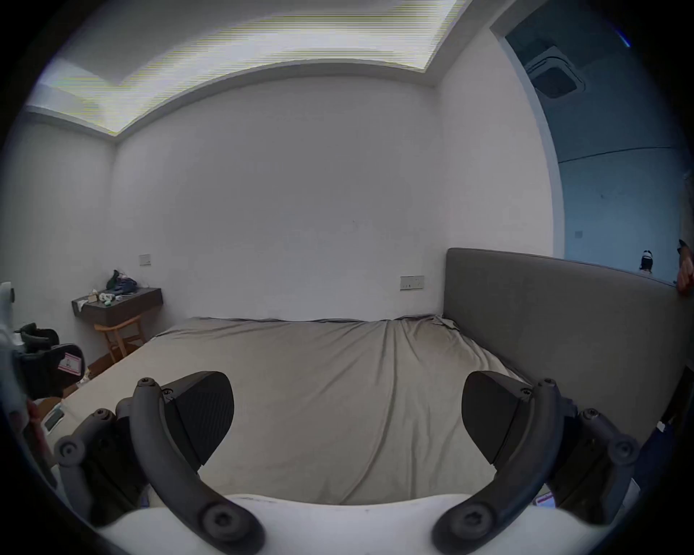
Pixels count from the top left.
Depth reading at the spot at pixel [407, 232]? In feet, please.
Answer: Somewhere near 4.3 ft.
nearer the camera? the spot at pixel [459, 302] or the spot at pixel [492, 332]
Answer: Going with the spot at pixel [492, 332].
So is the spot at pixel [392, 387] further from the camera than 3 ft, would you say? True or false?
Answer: False
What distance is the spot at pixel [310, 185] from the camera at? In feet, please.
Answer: Close to 4.0 ft.
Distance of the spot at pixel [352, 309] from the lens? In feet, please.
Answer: I'd say 4.5 ft.
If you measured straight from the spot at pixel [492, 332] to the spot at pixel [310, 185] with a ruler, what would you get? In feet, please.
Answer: Around 4.4 ft, point to point.
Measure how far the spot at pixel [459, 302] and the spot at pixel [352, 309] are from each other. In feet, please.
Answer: I'd say 2.3 ft.
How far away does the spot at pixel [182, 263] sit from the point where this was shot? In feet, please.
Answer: Around 4.1 ft.
